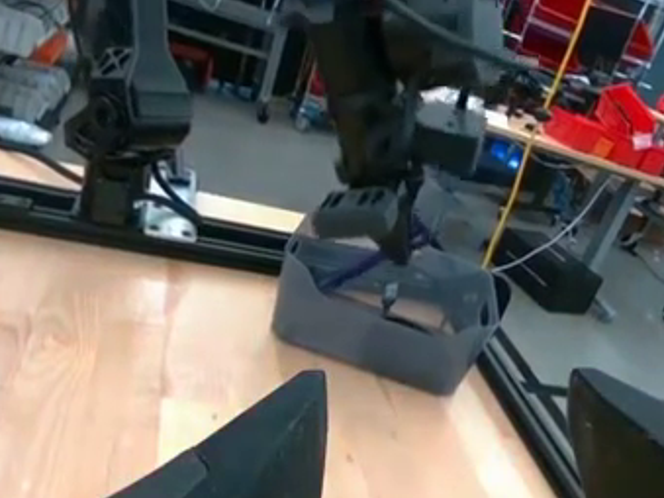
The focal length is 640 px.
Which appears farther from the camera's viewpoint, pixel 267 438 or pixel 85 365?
pixel 85 365

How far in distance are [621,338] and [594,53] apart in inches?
72.73

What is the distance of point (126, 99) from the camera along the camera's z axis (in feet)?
1.788

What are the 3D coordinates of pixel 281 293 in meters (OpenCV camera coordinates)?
(-0.041, 0.037, 0.531)

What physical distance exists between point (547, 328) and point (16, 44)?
7.908ft

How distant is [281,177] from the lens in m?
3.324

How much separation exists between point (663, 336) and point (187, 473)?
354.5 cm

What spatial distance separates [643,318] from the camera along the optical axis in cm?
326.9

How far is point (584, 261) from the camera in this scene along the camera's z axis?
3.311 meters

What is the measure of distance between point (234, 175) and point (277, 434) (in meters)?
3.126

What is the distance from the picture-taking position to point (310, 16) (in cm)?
43.2

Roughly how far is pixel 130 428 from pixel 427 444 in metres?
0.216

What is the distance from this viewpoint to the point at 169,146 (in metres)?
0.591

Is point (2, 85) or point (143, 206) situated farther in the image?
point (2, 85)

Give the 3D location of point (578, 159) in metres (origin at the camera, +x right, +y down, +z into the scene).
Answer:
(1.017, -0.366, 2.548)

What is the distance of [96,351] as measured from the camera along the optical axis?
0.466 m

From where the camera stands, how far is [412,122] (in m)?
0.454

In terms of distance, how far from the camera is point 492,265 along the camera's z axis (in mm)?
3197

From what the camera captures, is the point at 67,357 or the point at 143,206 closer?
the point at 67,357

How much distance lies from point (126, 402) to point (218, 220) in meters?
0.280

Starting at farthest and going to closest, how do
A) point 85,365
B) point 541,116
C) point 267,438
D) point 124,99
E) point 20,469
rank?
point 541,116
point 124,99
point 85,365
point 20,469
point 267,438

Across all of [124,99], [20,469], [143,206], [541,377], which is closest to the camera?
[20,469]

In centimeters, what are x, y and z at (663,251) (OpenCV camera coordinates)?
(225.7, 1.9, 413.3)
